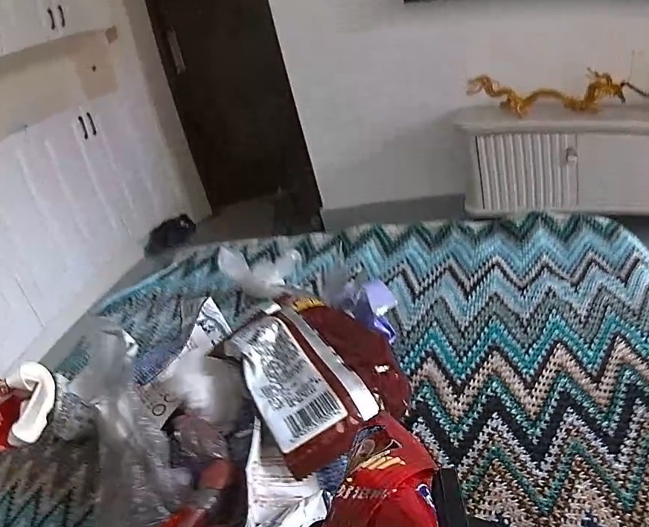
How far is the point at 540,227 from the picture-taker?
42.2cm

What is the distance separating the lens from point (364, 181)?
179.1cm

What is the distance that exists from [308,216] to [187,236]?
2.925 feet

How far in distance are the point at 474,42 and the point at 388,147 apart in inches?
19.95

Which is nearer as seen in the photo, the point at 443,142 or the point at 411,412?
the point at 411,412

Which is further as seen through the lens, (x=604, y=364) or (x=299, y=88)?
(x=299, y=88)

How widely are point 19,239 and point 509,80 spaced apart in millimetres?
2038

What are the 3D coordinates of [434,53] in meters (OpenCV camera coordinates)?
(0.335, -0.735, 1.427)

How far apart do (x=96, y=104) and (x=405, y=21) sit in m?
1.65

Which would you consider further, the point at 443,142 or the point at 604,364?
the point at 443,142

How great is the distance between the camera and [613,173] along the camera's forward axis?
1155 mm

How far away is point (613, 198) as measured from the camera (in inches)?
46.82

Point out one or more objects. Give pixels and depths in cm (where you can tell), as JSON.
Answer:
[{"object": "zigzag-knit cloth", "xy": [544, 366], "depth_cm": 26.2}, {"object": "barcode label", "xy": [306, 381], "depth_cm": 25.7}, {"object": "red foil snack wrapper", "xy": [380, 515]}]

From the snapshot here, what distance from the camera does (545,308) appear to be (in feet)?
1.03

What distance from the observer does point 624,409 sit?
0.691 feet

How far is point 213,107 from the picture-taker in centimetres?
251.7

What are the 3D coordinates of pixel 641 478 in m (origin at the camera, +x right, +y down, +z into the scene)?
(0.157, 0.101, 0.169)

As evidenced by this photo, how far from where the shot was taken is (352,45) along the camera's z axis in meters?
1.52
